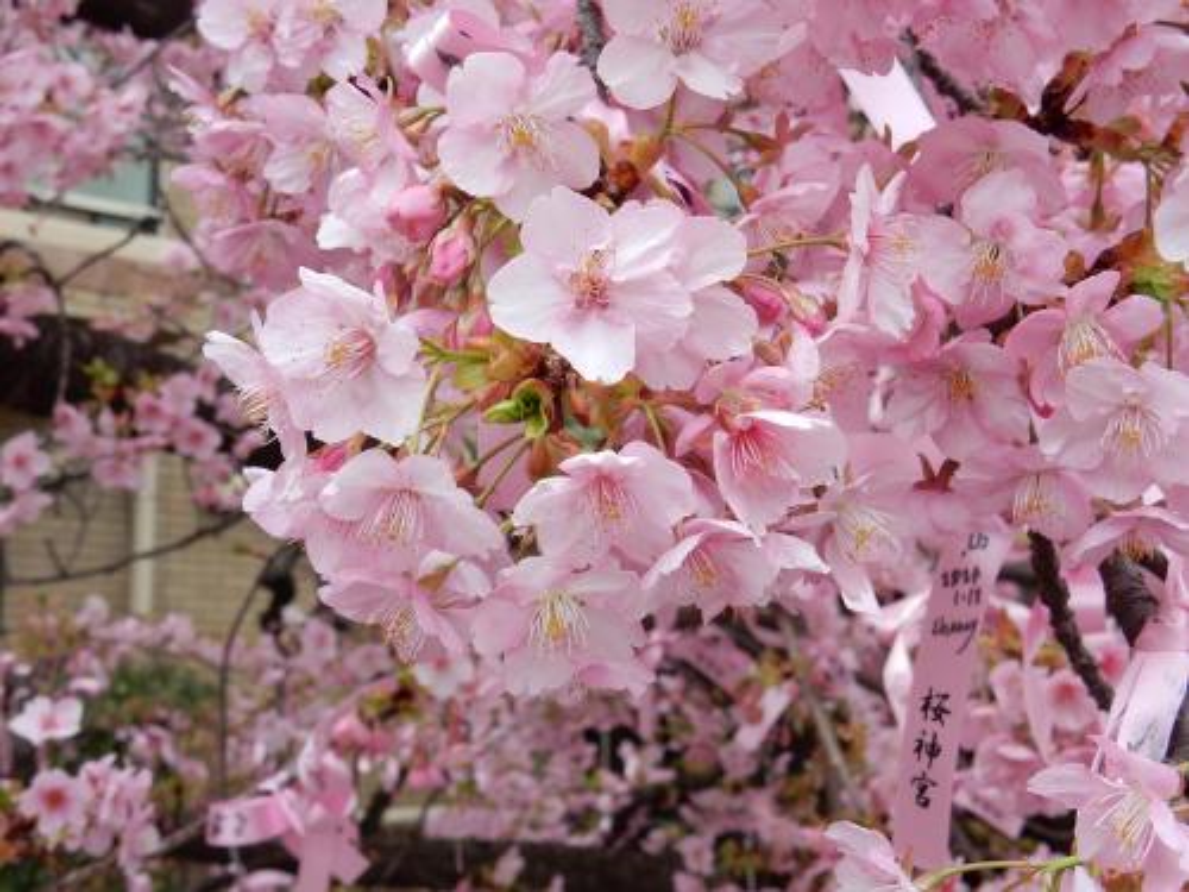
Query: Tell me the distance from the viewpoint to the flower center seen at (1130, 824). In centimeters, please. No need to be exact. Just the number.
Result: 41
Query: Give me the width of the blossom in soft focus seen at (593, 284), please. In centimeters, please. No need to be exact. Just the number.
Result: 3
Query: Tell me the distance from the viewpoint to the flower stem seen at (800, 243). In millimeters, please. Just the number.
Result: 443
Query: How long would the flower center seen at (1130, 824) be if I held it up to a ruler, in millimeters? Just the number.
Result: 13
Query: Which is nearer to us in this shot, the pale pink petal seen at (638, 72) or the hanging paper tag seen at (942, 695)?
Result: pale pink petal
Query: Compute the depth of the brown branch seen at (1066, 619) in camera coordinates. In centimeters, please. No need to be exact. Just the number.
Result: 58
